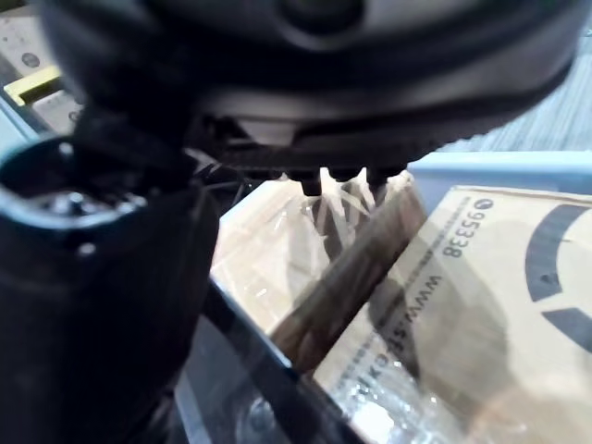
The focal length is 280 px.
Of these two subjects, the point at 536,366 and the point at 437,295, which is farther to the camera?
the point at 437,295

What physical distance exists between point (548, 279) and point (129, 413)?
15.5cm

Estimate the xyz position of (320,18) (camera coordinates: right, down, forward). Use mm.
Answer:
(3, -31, 41)

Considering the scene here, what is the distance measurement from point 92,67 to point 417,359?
0.444 feet

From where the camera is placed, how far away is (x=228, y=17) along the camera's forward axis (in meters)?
0.04

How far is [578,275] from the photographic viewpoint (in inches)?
4.58

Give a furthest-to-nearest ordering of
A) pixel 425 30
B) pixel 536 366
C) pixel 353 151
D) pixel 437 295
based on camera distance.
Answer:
pixel 437 295, pixel 536 366, pixel 353 151, pixel 425 30

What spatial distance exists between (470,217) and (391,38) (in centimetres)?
14.4

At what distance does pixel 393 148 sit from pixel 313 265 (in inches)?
4.16

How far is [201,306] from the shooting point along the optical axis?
0.206 ft

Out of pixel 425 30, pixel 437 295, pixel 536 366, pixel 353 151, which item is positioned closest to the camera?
pixel 425 30

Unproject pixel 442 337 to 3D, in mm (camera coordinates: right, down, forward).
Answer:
(60, 46, 119)

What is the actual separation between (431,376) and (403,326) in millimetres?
22

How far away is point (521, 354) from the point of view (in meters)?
0.11

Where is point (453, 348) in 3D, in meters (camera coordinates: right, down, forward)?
(0.062, 0.049, 0.115)

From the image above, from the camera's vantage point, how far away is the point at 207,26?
0.04 meters

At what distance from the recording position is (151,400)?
54mm

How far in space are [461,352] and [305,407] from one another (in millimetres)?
77

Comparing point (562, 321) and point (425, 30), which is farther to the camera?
point (562, 321)

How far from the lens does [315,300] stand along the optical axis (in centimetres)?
14.7

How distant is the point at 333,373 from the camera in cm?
12.2

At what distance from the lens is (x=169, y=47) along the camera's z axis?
0.04 metres

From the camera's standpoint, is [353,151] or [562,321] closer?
[353,151]
